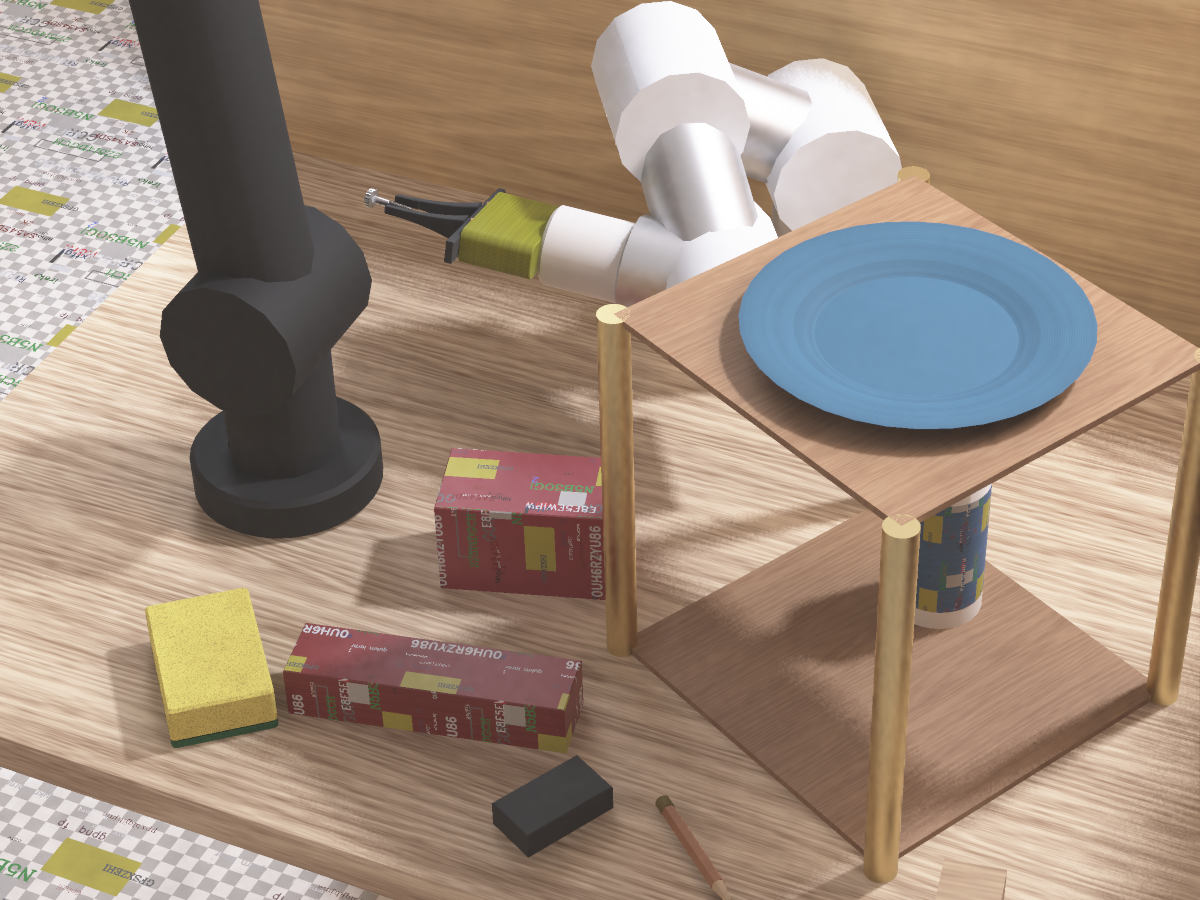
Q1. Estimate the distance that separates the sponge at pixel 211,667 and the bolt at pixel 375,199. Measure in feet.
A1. 1.3

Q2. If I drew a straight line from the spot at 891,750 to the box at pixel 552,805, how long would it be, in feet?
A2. 0.8

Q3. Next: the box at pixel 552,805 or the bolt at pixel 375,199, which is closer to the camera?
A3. box

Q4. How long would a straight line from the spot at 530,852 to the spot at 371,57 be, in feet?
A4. 2.7

